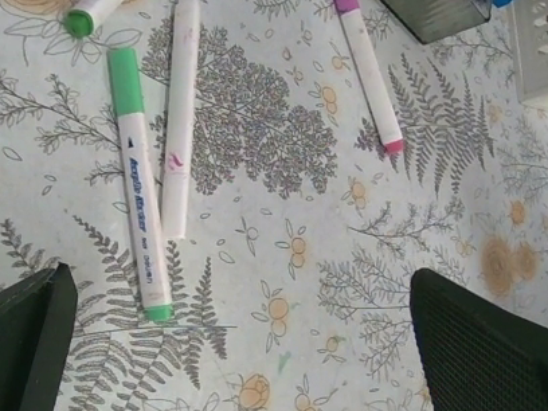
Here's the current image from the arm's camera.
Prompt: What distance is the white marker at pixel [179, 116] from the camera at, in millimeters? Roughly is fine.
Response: 271 millimeters

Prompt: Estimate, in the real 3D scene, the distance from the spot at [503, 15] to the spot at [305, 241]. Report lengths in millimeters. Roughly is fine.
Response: 309 millimeters

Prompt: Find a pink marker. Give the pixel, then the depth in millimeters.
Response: [363, 55], 363 millimeters

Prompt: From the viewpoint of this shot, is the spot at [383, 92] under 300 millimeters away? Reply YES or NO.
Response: NO

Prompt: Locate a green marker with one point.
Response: [139, 183]

